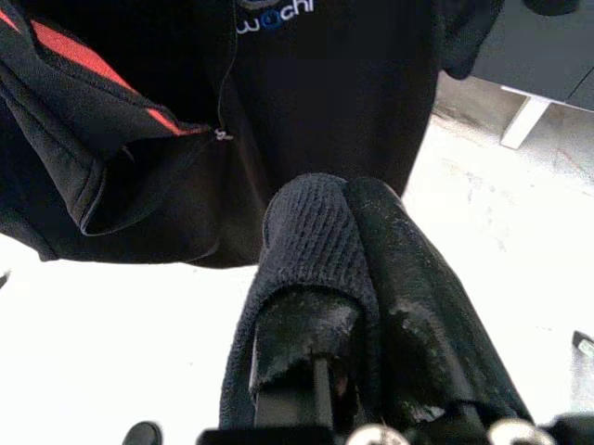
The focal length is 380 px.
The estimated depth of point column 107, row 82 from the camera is 0.15m.
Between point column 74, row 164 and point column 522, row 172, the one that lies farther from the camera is point column 522, row 172.
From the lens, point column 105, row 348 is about 0.72m away.
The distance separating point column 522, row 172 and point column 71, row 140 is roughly 0.90m.
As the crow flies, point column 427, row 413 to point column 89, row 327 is 0.82m.
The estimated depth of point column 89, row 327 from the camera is 0.74m.
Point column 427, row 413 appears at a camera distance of 0.07m.
